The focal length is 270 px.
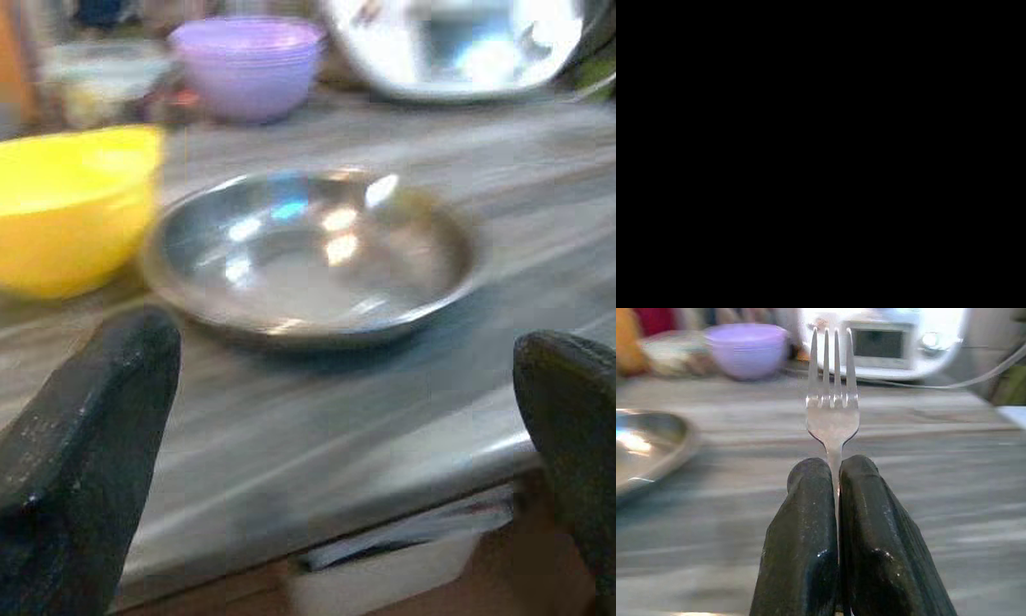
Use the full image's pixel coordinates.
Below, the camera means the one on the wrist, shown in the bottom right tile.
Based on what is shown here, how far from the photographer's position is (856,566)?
62 mm

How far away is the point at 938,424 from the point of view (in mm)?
339

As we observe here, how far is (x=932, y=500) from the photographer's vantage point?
0.217 metres

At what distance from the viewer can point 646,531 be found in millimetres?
185

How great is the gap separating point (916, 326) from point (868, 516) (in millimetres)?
476

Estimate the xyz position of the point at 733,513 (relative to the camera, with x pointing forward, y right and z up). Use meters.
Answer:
(0.201, -0.065, -0.038)

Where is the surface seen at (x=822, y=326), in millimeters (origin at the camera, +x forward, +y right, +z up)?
(468, 2, 237)

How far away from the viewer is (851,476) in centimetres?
7.9

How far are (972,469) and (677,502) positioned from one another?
259 millimetres

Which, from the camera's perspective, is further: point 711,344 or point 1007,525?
point 711,344

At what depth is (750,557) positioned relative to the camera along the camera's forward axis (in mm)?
169

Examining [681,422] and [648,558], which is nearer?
[648,558]

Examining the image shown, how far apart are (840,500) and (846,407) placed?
0.063 m

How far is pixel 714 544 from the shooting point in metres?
0.176

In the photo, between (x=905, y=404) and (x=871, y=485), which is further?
(x=905, y=404)

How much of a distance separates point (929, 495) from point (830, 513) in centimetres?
18.1

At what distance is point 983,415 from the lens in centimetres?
36.6

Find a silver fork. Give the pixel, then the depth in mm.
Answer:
(833, 415), 129 mm
